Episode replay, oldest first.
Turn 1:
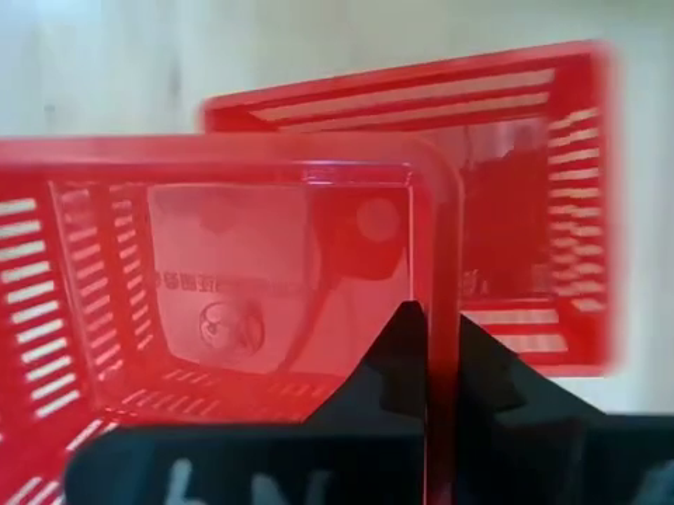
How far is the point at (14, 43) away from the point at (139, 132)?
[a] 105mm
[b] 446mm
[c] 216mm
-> a
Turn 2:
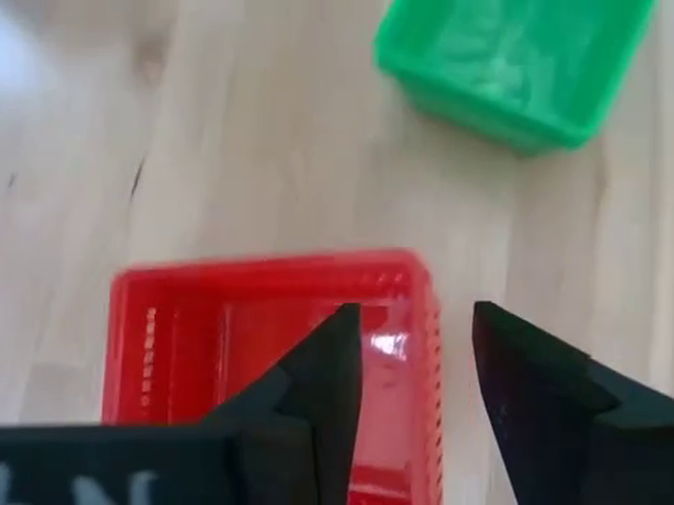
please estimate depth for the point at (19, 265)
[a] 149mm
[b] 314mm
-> b
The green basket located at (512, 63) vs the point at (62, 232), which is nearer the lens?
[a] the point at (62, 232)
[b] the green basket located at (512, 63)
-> b
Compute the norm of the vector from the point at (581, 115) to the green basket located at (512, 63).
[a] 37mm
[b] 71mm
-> b
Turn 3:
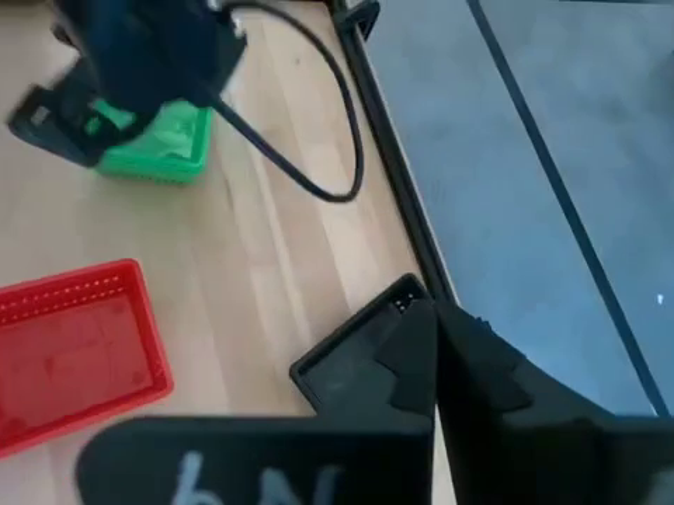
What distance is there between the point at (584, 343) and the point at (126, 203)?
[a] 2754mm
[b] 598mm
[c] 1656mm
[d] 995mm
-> c
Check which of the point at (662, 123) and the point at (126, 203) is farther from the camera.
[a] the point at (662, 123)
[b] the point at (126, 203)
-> a
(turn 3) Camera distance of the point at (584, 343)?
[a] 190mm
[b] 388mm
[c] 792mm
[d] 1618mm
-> d
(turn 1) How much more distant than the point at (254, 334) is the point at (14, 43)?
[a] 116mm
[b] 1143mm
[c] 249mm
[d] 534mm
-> a
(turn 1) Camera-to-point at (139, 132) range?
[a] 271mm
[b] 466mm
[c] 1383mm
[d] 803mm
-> a
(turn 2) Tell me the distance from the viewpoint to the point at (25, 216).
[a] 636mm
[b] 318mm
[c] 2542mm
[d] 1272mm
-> b
